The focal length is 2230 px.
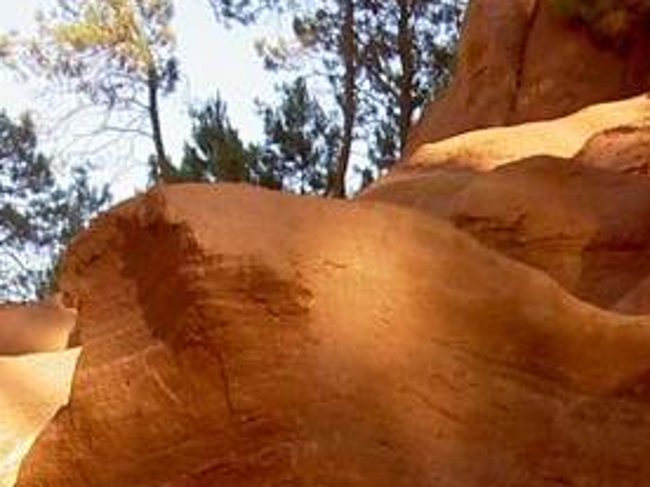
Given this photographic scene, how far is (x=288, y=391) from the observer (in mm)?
5231

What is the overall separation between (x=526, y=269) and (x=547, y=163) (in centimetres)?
353

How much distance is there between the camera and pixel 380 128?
1206 inches

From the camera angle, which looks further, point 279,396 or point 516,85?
point 516,85

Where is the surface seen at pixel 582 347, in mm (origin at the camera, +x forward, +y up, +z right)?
(5629, -263, 652)

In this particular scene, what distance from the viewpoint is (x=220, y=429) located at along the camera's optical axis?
5.27m

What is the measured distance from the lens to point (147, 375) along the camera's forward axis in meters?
5.39

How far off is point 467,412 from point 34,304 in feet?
31.2

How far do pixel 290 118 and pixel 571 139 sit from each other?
17.7m

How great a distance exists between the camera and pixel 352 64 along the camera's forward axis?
30451mm

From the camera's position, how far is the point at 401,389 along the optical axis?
5334 millimetres

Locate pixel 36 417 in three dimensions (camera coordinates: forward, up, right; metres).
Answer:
(10.80, -0.83, -1.36)

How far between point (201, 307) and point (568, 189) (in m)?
3.92

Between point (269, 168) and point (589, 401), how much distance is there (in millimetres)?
24586

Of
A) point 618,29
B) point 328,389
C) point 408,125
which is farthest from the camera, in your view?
point 408,125

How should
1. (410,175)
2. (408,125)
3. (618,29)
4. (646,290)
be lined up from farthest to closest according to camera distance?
(408,125) → (618,29) → (410,175) → (646,290)

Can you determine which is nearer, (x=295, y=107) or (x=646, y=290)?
(x=646, y=290)

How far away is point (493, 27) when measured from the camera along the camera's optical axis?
18.8m

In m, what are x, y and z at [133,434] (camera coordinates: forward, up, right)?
(5.38, -0.45, -0.45)

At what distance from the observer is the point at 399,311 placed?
5459 millimetres

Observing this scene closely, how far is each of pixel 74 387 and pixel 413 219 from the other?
0.93 meters

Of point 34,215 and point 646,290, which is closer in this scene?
point 646,290

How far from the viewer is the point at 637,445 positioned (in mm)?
5507
